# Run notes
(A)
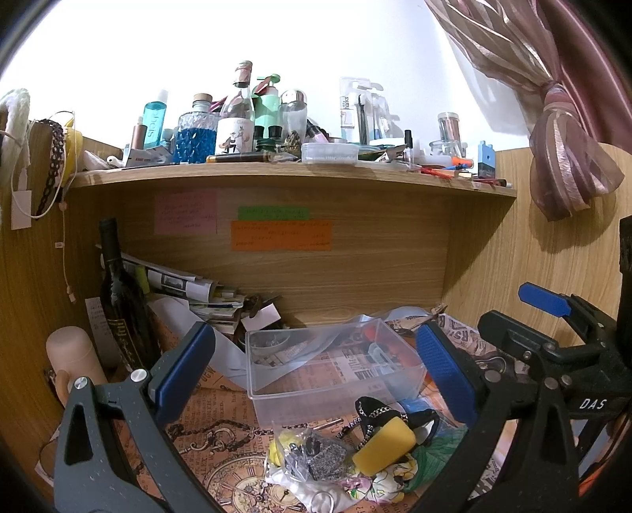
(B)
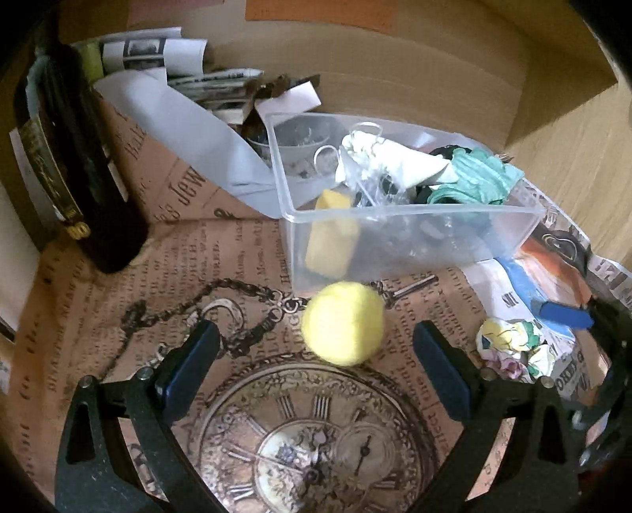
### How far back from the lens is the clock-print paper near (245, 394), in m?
The clock-print paper near (245, 394) has a depth from the camera of 0.113 m.

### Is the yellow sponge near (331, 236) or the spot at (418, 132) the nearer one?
In this photo, of the yellow sponge near (331, 236) and the spot at (418, 132), the one closer to the camera is the yellow sponge near (331, 236).

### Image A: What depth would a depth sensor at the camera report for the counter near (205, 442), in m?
The counter near (205, 442) is at a depth of 0.218 m.

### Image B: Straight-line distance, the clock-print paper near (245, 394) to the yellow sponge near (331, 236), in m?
The distance separating the clock-print paper near (245, 394) and the yellow sponge near (331, 236) is roughly 0.098 m.

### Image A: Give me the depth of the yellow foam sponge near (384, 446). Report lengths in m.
The z-distance from the camera to the yellow foam sponge near (384, 446) is 0.169 m.

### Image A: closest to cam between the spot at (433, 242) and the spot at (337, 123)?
Of the spot at (433, 242) and the spot at (337, 123), the lower depth value goes to the spot at (337, 123).

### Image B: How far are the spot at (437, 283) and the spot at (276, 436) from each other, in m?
A straight line from the spot at (437, 283) to the spot at (276, 436) would be 0.158 m long.

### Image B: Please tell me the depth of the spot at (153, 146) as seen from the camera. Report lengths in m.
The z-distance from the camera to the spot at (153, 146) is 0.139 m.

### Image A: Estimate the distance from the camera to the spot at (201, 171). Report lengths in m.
The distance between the lens and the spot at (201, 171) is 0.240 m.

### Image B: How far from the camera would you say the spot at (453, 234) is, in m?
Judging by eye, the spot at (453, 234) is 0.150 m from the camera.

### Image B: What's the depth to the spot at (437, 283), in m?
The camera is separated from the spot at (437, 283) by 0.177 m.

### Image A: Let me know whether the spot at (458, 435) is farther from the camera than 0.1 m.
Yes

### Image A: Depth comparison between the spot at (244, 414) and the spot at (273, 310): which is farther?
Between the spot at (273, 310) and the spot at (244, 414), the one that lies farther from the camera is the spot at (273, 310).

